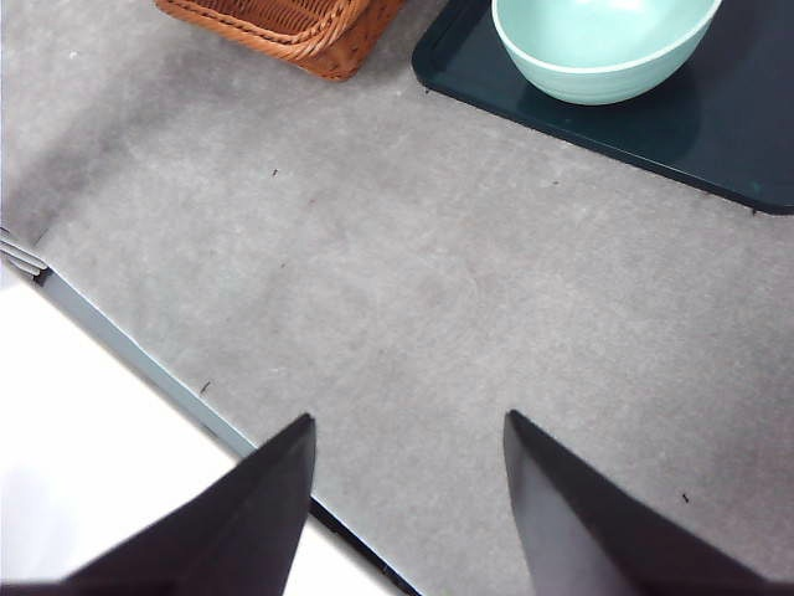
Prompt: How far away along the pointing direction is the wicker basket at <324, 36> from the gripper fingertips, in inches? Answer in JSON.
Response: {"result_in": 11.1}

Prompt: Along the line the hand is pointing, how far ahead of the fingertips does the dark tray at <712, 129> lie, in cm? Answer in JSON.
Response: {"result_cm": 21.7}

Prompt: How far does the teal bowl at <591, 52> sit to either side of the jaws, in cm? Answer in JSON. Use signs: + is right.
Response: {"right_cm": 11.3}

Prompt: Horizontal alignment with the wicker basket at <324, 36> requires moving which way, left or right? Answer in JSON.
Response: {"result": "left"}

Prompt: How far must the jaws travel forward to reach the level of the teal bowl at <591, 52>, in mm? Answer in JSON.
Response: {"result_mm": 274}

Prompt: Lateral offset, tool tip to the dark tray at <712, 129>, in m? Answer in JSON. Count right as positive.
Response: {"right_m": 0.168}

